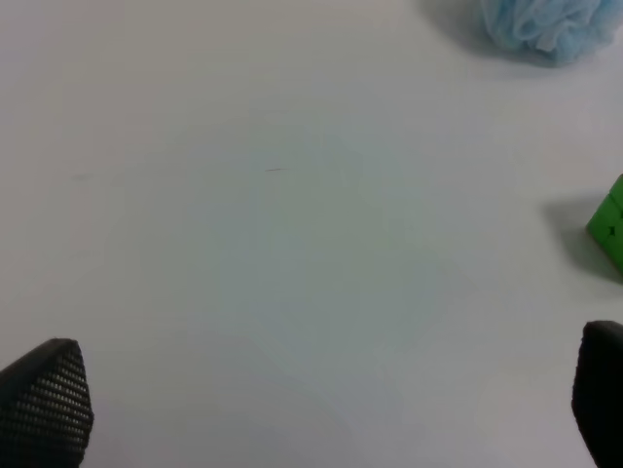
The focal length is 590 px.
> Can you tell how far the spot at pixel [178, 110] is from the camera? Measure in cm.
Approximately 49.0 cm.
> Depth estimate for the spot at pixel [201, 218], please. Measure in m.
The depth is 0.434 m.
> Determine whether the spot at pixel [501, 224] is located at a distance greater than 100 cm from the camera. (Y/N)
N.
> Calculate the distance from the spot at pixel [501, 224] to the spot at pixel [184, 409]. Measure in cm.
Best guess: 25.6 cm.
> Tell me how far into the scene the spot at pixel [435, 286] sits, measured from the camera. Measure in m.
The spot at pixel [435, 286] sits about 0.409 m away.
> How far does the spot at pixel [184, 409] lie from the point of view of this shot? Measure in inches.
I'd say 14.1 in.
